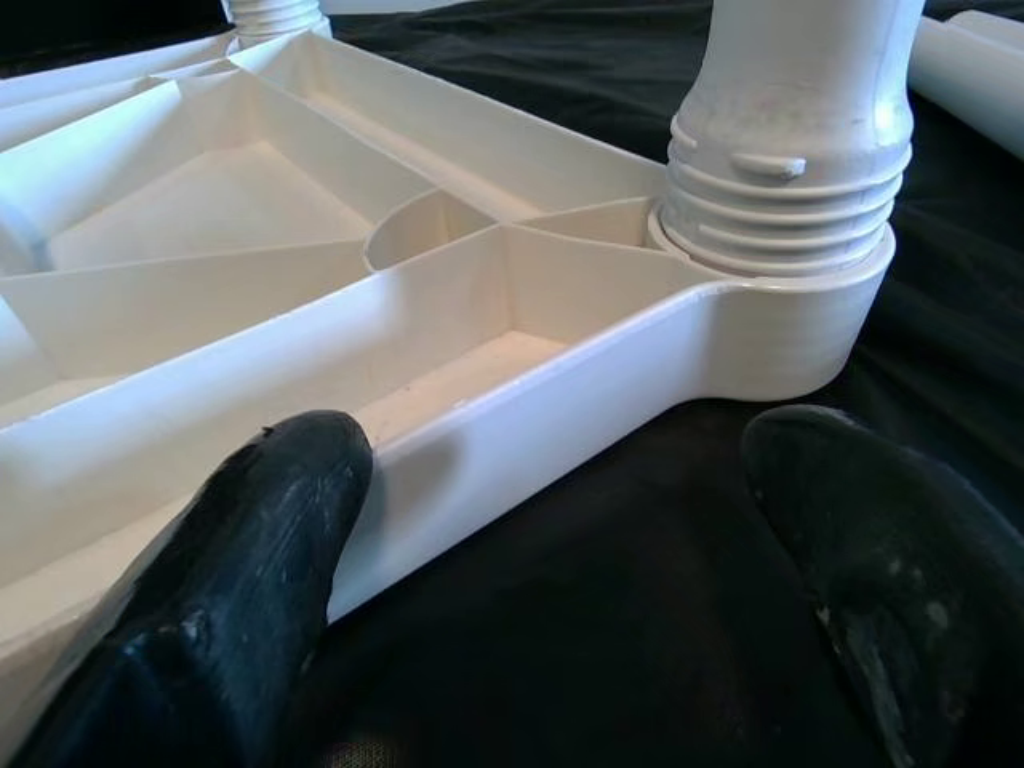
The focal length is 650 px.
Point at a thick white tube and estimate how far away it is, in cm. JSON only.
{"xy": [791, 127], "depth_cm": 12.4}
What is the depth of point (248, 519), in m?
0.066
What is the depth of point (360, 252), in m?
0.177
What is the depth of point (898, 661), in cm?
6.5
